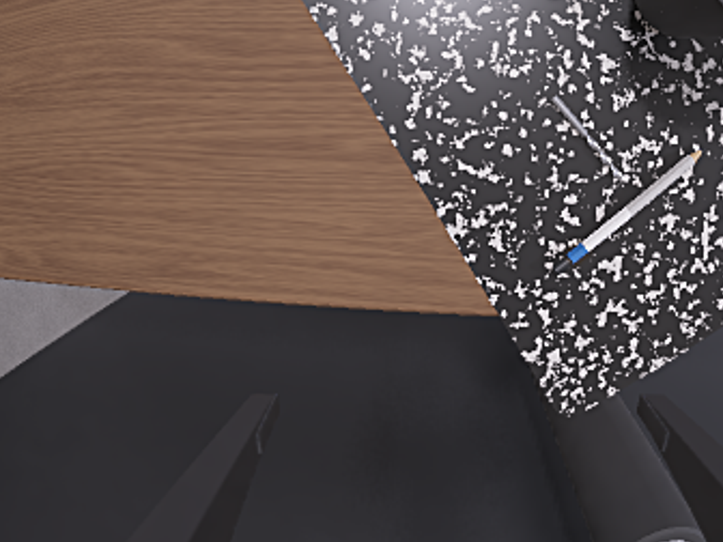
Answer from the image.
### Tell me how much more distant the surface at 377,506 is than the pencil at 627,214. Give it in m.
0.296 metres

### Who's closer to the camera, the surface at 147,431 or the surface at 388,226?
The surface at 388,226

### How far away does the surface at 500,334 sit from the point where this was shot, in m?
1.063 metres

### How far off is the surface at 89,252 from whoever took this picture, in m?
0.329 metres

